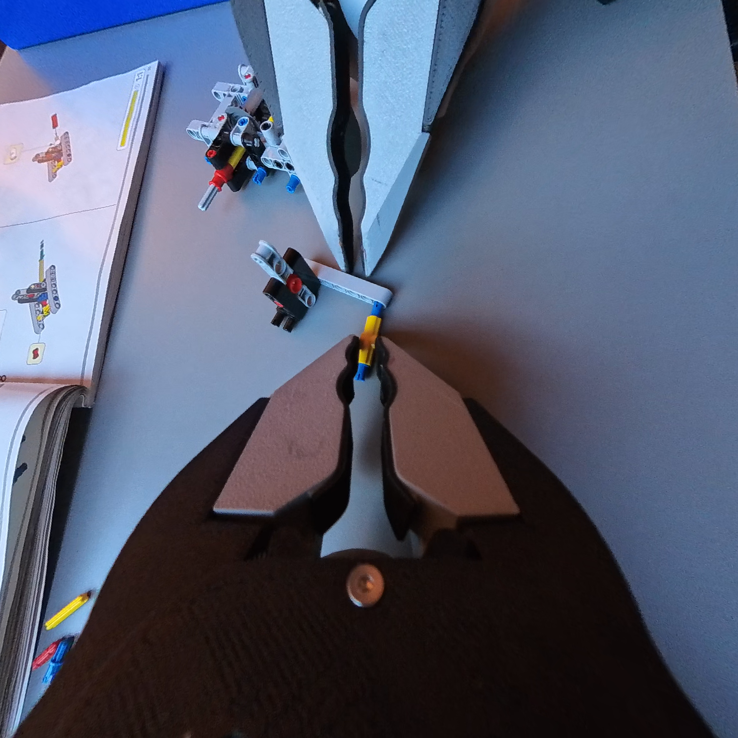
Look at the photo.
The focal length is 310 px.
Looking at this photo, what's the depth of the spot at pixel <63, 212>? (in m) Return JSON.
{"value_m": 0.227}
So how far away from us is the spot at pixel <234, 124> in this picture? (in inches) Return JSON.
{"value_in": 7.4}
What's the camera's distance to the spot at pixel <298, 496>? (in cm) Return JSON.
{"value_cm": 6.7}
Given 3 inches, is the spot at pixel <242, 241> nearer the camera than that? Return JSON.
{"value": false}
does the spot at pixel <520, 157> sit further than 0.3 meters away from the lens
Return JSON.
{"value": false}
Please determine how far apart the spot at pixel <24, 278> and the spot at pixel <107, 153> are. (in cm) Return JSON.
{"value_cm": 10.9}
